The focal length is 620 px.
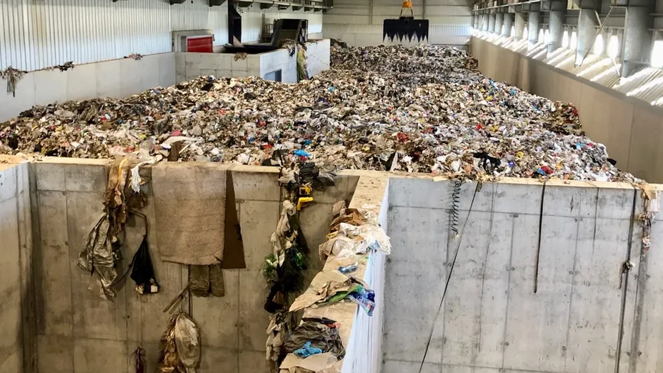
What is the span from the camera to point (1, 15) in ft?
40.1

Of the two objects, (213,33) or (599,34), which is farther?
(213,33)

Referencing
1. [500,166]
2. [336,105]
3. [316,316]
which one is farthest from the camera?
[336,105]

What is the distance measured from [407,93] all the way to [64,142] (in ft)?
36.3

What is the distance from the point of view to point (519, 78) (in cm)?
2558

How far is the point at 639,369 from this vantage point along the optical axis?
306 inches

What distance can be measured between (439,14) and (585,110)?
97.1 ft

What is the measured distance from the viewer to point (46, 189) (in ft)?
26.5

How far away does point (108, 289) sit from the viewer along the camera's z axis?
26.5 ft

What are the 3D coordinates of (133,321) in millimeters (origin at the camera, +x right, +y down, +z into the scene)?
(-2594, 1778, 8313)

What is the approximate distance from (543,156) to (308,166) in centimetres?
435

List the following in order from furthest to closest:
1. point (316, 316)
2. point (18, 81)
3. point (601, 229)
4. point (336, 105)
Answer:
point (336, 105)
point (18, 81)
point (601, 229)
point (316, 316)

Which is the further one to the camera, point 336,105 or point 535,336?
point 336,105

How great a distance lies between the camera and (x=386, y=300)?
313 inches

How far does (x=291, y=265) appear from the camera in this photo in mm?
7638

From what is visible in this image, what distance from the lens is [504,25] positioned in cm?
3324

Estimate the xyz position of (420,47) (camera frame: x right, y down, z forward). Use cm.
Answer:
(593, -926, 4100)

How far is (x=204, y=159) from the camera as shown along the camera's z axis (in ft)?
28.5

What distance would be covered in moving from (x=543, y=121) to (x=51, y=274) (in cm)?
1244

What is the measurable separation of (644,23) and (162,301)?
12.8 meters

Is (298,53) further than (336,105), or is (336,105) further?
(298,53)

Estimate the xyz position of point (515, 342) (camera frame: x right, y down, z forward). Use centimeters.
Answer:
(235, 199, 790)

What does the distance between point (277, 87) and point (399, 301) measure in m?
11.2
